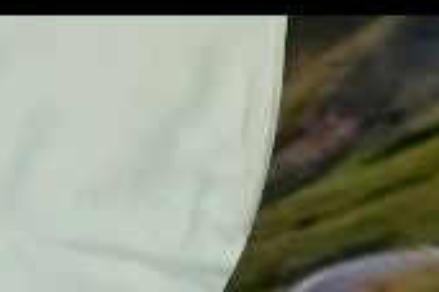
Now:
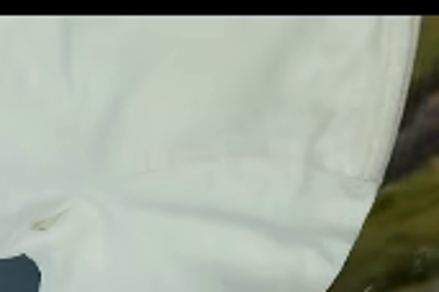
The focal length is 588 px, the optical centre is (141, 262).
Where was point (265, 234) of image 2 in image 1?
[157, 270]
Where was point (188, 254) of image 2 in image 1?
[90, 285]
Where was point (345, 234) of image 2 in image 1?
[221, 271]
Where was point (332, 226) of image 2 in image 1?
[212, 265]
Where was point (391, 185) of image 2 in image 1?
[256, 234]
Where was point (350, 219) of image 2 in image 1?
[225, 259]
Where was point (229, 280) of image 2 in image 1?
out of view
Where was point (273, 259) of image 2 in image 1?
[164, 291]
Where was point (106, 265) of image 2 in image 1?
out of view
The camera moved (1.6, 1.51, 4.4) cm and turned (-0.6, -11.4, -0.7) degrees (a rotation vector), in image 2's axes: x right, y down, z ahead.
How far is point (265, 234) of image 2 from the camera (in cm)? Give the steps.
Match in image 1: (157, 270)
Lens distortion: small
Corrected for the turn = (157, 270) rotated by (0.6, 11.4, 0.7) degrees = (276, 265)
Shift in y = 265 − 234 = 31 px
Pixels from centre = 265 − 262 = 3 px
Depth = (focal length × move down − pixels from centre × move ahead) ÷ shift = (588 × 1.51 − 3 × 4.4) ÷ 31 = (887.88 − 13.2) ÷ 31 = 874.68 ÷ 31 = 28.2 cm
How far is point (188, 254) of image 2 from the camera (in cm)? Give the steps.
Match in image 1: (90, 285)
Lens distortion: small
Corrected for the turn = (90, 285) rotated by (0.6, 11.4, 0.7) degrees = (207, 279)
Shift in y = 279 − 254 = 25 px
Pixels from centre = 279 − 262 = 17 px
Depth = (focal length × move down − pixels from centre × move ahead) ÷ shift = (588 × 1.51 − 17 × 4.4) ÷ 25 = (887.88 − 74.8) ÷ 25 = 813.08 ÷ 25 = 32.5 cm
